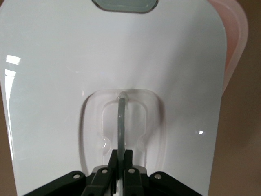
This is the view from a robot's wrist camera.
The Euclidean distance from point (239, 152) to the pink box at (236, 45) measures 190 mm.
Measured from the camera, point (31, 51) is 167 mm away.
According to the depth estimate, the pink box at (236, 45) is 216 mm from the camera.
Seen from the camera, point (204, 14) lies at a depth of 166 mm.
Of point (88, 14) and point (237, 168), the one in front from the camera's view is point (88, 14).
